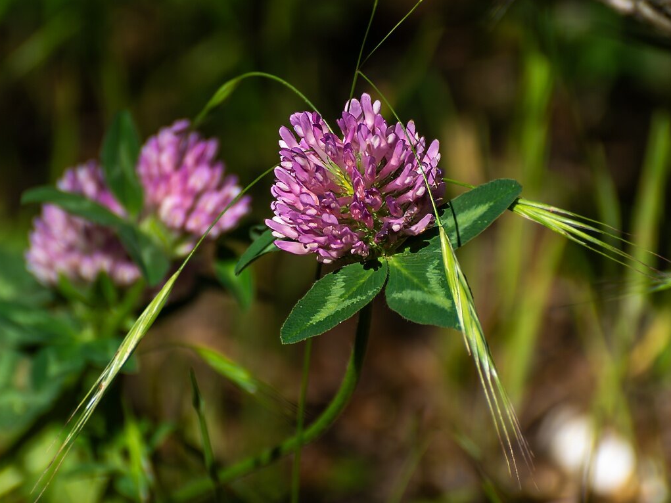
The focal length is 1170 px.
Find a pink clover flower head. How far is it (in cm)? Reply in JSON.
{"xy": [352, 185], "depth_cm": 17.8}
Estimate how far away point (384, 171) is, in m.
0.179
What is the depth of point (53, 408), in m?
0.250
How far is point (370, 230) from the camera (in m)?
0.181
